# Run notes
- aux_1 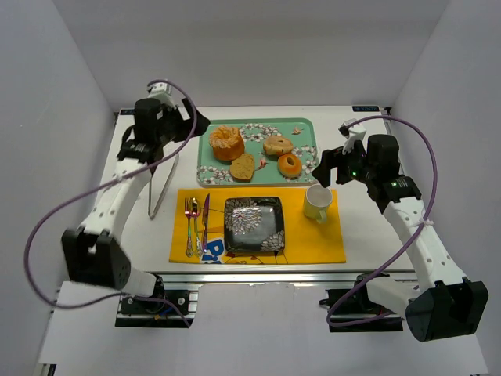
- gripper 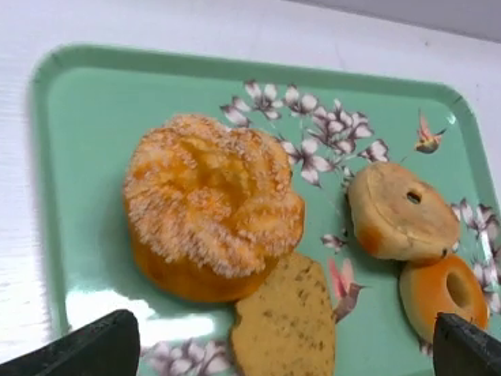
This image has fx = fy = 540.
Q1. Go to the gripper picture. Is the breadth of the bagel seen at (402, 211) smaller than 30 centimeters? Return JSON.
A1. {"value": true}

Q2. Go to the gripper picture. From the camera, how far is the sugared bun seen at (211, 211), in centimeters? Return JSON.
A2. {"value_cm": 35.1}

